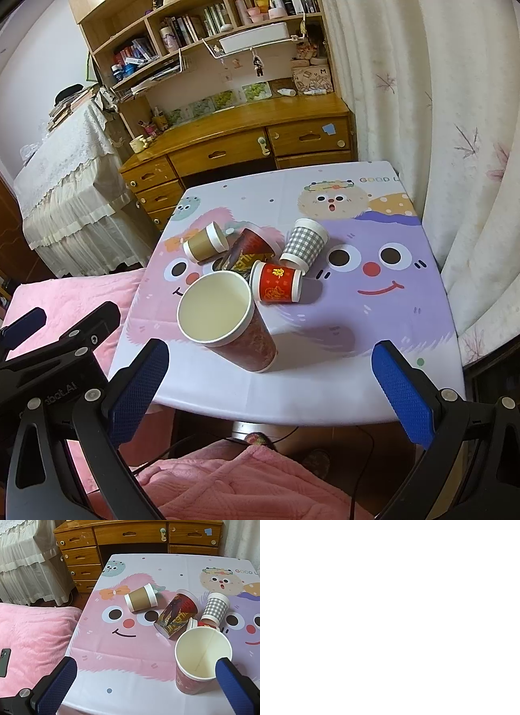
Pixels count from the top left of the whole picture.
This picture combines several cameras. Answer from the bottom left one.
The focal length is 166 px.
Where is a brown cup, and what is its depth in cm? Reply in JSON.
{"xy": [141, 599], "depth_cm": 52.8}
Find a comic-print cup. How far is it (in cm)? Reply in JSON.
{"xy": [177, 613], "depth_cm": 45.1}
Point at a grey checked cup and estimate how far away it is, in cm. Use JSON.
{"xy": [215, 607], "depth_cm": 46.7}
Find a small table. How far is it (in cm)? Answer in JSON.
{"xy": [124, 696], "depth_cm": 37.8}
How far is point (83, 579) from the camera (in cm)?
154.4
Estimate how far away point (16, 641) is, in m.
0.664
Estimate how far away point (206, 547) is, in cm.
115.7
